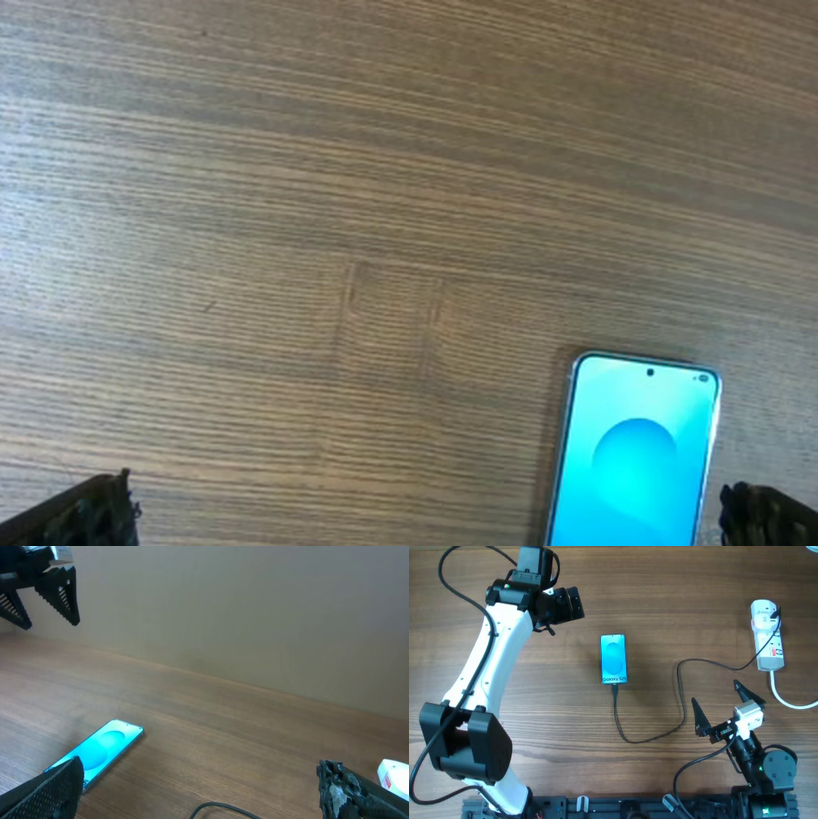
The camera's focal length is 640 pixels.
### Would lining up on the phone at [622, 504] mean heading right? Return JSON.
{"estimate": true}

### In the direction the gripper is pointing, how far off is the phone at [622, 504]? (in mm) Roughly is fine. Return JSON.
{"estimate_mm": 138}

